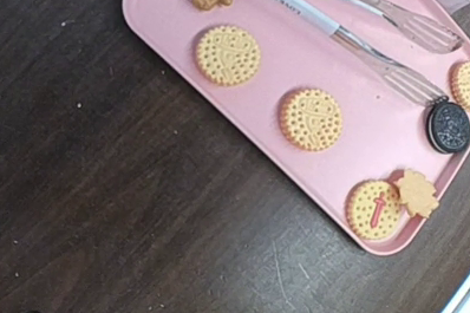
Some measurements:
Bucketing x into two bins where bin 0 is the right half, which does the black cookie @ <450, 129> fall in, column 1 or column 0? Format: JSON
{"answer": "column 0"}
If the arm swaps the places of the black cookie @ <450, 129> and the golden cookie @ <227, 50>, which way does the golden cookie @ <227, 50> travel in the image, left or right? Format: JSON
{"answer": "right"}
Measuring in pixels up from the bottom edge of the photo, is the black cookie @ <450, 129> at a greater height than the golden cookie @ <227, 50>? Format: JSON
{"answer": "no"}
